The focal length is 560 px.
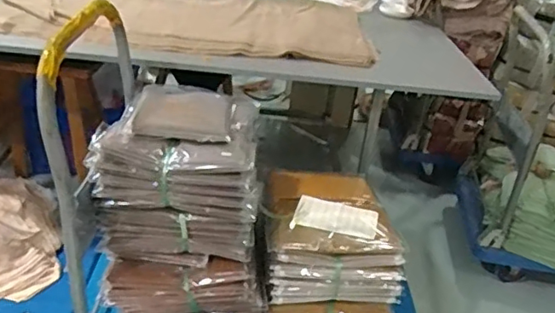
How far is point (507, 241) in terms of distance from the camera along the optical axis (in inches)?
67.26

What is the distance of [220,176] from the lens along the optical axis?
1.109 m

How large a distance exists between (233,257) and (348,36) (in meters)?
0.871

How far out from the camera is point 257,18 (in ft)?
5.901

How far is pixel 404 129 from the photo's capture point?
8.052 feet

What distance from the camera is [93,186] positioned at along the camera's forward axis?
1.107 m

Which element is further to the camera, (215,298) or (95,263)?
(95,263)

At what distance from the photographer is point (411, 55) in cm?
166.7

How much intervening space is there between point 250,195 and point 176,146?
176 mm

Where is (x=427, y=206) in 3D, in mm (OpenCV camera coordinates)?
(596, 199, 2179)

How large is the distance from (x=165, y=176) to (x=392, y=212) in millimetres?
1240

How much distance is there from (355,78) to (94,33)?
71.3cm

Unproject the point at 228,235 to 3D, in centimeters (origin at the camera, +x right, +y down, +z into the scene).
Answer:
(-10.3, 16.7, 117.2)

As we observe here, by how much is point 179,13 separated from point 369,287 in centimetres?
101.7

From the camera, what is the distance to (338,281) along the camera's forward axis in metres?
1.251

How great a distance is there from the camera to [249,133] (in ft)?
4.258

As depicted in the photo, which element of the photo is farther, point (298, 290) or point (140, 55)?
point (140, 55)

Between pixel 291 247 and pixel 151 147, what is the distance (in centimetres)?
37.0

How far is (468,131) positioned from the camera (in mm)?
2180

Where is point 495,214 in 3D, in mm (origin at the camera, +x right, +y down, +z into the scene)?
(687, 182, 1716)

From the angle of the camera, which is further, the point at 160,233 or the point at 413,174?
the point at 413,174

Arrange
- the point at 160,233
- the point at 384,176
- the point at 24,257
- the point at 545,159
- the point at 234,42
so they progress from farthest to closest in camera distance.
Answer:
the point at 384,176, the point at 545,159, the point at 234,42, the point at 24,257, the point at 160,233

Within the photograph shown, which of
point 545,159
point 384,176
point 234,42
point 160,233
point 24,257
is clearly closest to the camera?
point 160,233
